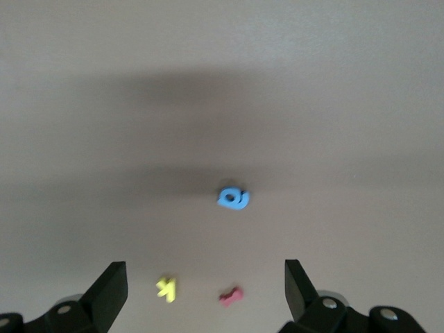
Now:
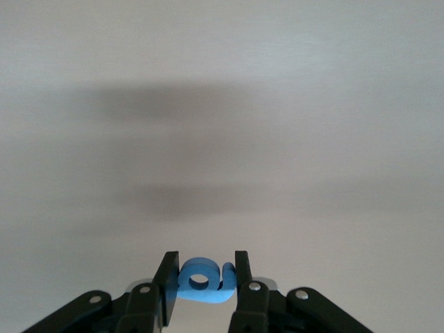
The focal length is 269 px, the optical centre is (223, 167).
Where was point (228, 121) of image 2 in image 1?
[125, 97]
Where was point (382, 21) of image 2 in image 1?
[246, 0]
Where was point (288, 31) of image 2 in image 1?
[164, 12]
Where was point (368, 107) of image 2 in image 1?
[246, 79]
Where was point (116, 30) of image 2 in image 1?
[14, 16]
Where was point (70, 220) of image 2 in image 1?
[5, 188]
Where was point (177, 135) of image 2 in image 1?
[83, 111]
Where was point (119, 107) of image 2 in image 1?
[30, 87]
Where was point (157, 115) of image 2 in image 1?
[63, 93]
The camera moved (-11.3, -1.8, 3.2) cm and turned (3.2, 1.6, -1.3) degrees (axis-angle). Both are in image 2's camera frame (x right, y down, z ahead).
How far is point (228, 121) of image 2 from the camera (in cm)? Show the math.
In image 1: (125, 97)
Lens distortion: small
Corrected for the turn = (125, 97) rotated by (-3.2, -1.6, 1.3) degrees = (119, 110)
Disparity in x = 119 − 228 = -109 px
Pixels from centre = 119 − 223 = -104 px
Depth = (focal length × move right − pixels from centre × move ahead) ÷ disparity = (269 × (-11.3) − (-104) × 3.2) ÷ (-109) = (-3039.7 − (-332.8)) ÷ (-109) = -2706.9 ÷ (-109) = 24.8 cm
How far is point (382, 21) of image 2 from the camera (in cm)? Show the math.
In image 1: (246, 0)
Lens distortion: small
Corrected for the turn = (246, 0) rotated by (-3.2, -1.6, 1.3) degrees = (241, 21)
Disparity in x = 241 − 382 = -141 px
Pixels from centre = 241 − 223 = 18 px
Depth = (focal length × move right − pixels from centre × move ahead) ÷ disparity = (269 × (-11.3) − 18 × 3.2) ÷ (-141) = (-3039.7 − 57.6) ÷ (-141) = -3097.3 ÷ (-141) = 22.0 cm
